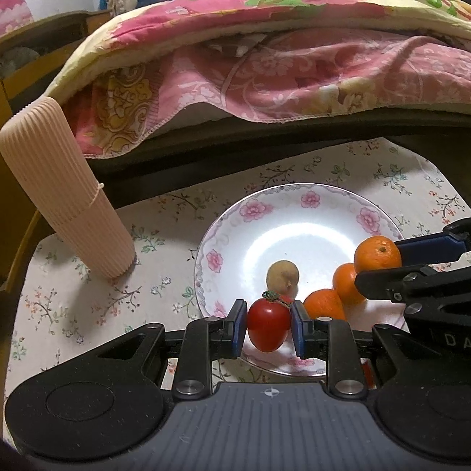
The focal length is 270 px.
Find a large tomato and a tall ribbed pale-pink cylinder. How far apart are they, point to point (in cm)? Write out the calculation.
Large tomato: at (269, 314), depth ≈ 14.1 cm
Tall ribbed pale-pink cylinder: at (82, 198), depth ≈ 17.2 cm
Difference in the image plane ≈ 16.4 cm
Depth difference = 17.2 - 14.1 = 3.1 cm
Distance = √(difference in the image plane² + depth difference²) = √(16.4² + 3.1²) = 16.7 cm
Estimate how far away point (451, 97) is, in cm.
26.1
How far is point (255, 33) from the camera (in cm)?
20.5
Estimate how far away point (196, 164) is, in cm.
26.8
